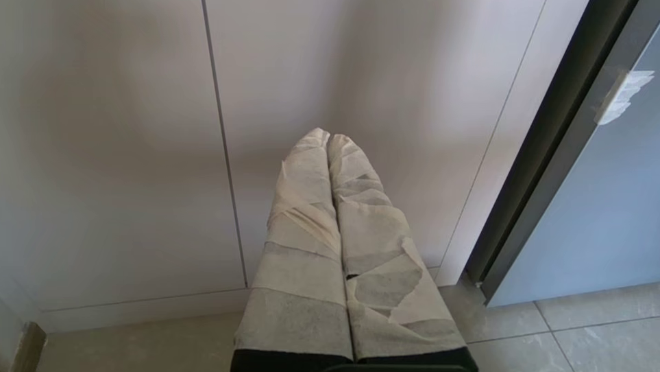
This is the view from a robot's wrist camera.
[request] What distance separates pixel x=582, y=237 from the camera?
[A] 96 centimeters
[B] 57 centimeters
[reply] [A]
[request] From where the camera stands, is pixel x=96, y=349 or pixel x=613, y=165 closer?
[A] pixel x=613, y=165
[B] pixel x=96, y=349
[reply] [A]
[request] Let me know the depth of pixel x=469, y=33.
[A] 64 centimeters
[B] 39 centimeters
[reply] [A]
